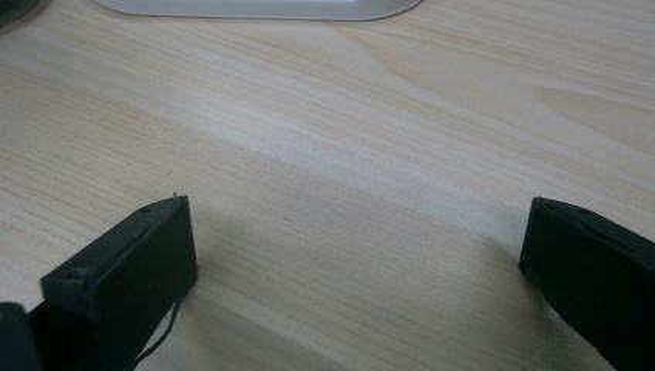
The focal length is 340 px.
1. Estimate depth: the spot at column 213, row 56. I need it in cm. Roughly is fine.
About 14 centimetres from the camera.
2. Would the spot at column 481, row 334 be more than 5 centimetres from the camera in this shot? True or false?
True.
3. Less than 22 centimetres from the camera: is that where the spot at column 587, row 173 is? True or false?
True.
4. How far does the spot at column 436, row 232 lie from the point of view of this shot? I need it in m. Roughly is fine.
0.10 metres.
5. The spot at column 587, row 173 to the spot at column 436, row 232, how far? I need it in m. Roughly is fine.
Somewhere around 0.06 metres.
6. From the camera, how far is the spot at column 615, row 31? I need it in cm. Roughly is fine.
That's 14 centimetres.
